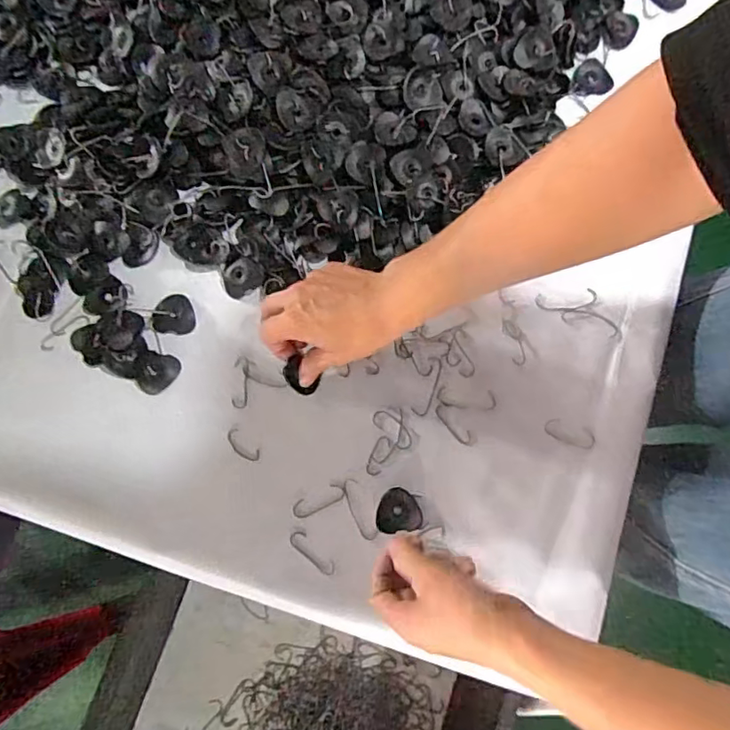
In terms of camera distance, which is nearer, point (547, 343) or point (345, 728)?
point (547, 343)

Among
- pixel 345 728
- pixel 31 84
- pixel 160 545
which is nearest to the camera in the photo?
pixel 160 545

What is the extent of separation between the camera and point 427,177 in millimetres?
478

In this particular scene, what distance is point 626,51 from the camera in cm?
53.7

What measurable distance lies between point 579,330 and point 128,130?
1.395 ft

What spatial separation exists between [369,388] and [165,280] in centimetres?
19.8

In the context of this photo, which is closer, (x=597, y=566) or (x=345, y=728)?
(x=597, y=566)

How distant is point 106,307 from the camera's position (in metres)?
0.477

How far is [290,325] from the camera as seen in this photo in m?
0.403

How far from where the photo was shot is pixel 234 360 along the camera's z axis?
474mm

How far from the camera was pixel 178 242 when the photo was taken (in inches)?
19.10

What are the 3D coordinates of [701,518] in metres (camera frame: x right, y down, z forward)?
(0.249, 0.113, 0.417)

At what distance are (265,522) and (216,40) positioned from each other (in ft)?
1.352

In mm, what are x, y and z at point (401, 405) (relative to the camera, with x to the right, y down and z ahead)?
(31, 34, 468)

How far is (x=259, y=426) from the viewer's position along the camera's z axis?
18.22 inches

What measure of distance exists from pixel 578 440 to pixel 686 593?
0.146 m

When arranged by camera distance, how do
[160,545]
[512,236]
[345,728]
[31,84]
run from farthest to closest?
1. [345,728]
2. [31,84]
3. [160,545]
4. [512,236]

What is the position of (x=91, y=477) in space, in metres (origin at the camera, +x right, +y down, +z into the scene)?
(-0.219, 0.090, 0.451)

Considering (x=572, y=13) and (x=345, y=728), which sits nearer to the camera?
(x=572, y=13)

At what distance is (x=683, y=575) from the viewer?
448mm

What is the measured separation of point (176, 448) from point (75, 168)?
0.255 meters

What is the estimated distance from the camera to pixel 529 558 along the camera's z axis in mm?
446

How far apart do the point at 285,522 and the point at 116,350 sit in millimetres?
200
